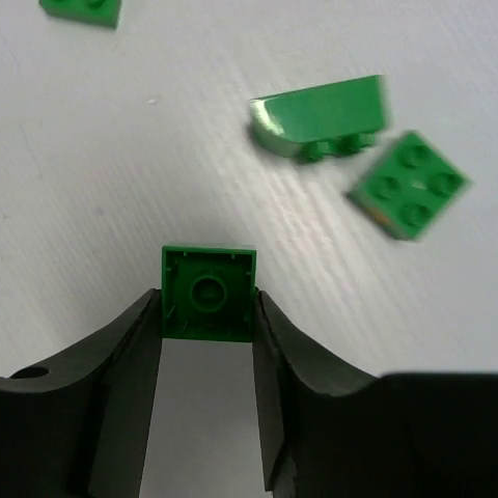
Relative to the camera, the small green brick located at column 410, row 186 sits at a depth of 15.9 centimeters.
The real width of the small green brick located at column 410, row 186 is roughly 3.5 centimeters.
